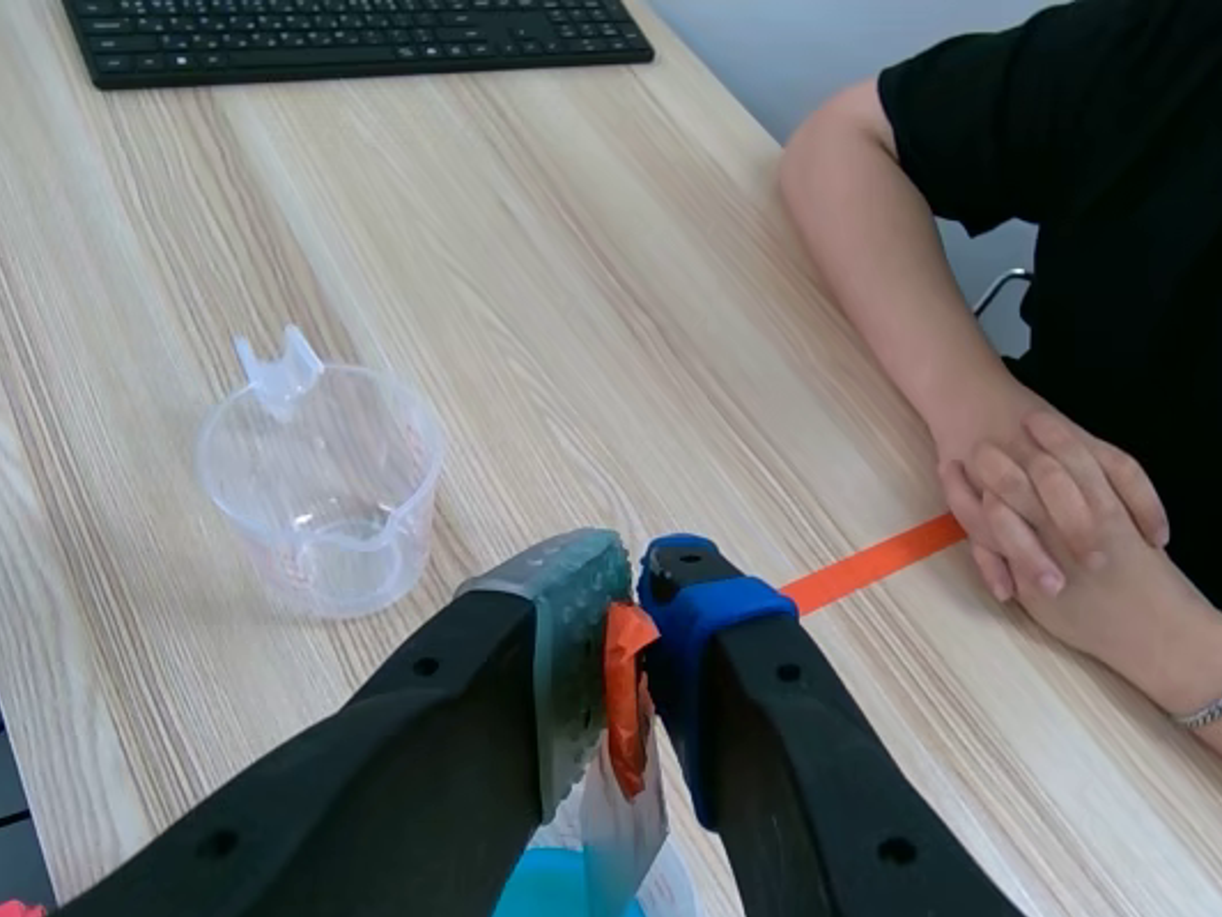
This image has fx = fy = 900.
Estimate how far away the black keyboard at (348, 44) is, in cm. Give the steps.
Real size ≈ 40.8 cm
Edges: (81, 44), (648, 44)
Apparent size = 648 − 81 = 567 px
Depth = focal length × real size ÷ apparent size = 900 × 40.8 ÷ 567 = 64.8 cm
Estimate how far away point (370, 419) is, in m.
0.405
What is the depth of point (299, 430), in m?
0.405
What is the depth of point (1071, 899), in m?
0.430
